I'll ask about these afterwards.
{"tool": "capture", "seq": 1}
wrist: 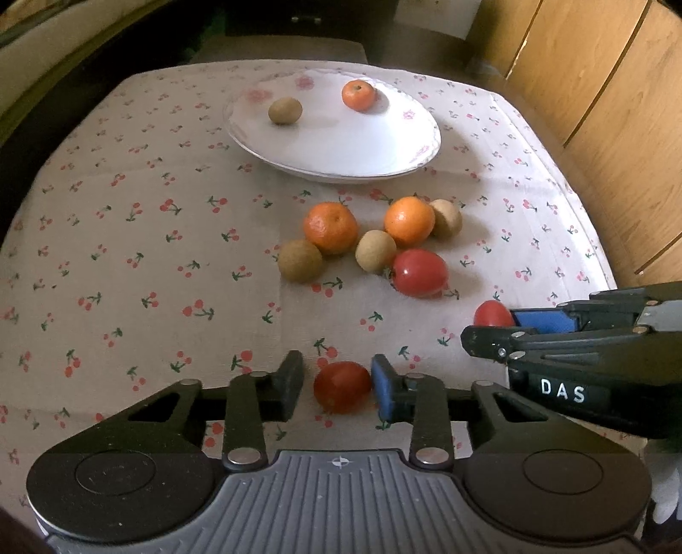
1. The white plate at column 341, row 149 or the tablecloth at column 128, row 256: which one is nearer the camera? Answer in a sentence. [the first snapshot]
From the camera's viewpoint, the closer of the white plate at column 341, row 149 and the tablecloth at column 128, row 256 is the tablecloth.
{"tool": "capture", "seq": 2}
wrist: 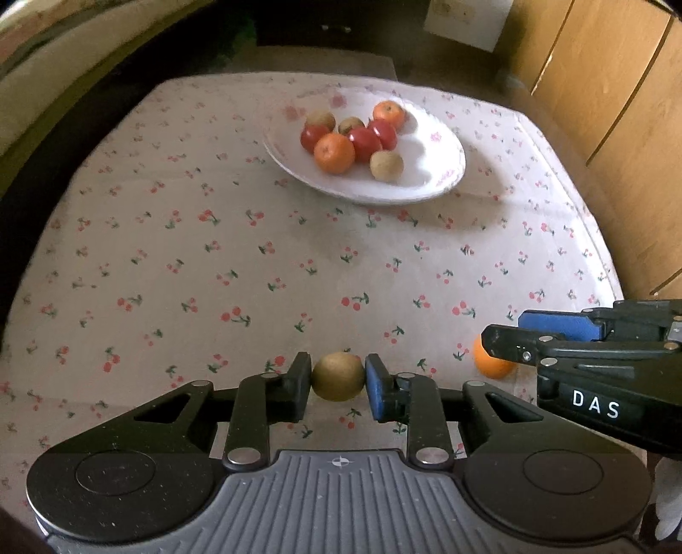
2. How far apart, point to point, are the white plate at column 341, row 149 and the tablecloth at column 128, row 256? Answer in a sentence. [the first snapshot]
A straight line from the white plate at column 341, row 149 to the tablecloth at column 128, row 256 would be 0.191 m long.
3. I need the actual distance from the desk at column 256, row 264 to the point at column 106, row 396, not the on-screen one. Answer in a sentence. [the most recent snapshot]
The Euclidean distance from the desk at column 256, row 264 to the point at column 106, row 396 measures 0.141 m.
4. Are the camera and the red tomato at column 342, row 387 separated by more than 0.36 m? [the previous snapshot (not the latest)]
No.
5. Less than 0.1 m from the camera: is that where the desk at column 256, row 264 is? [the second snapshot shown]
No.
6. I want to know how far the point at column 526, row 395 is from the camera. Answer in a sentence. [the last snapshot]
The camera sees the point at column 526, row 395 at a depth of 0.194 m.
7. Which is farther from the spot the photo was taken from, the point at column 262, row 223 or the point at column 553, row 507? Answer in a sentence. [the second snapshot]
Out of the point at column 262, row 223 and the point at column 553, row 507, the one further from the camera is the point at column 262, row 223.
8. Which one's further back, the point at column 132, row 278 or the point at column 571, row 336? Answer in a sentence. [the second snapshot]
From the camera's viewpoint, the farther of the point at column 132, row 278 and the point at column 571, row 336 is the point at column 132, row 278.
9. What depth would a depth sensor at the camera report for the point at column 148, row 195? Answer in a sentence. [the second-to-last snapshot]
Along the camera's viewing axis, the point at column 148, row 195 is 0.209 m out.
